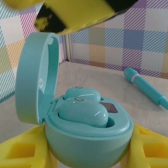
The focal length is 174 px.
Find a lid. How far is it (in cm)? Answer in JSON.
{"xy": [35, 83], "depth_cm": 6.0}
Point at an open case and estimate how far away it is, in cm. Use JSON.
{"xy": [90, 144], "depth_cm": 5.9}
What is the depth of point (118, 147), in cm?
6.3
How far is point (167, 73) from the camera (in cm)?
74.3
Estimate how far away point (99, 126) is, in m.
0.066
